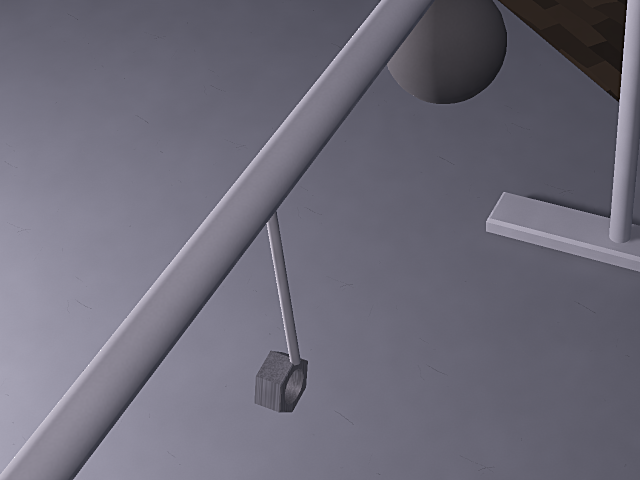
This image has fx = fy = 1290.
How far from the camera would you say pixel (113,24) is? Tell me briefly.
1018 millimetres from the camera.
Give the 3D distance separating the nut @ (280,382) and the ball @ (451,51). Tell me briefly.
114 millimetres
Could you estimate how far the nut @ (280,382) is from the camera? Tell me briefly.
Depth: 367 millimetres.
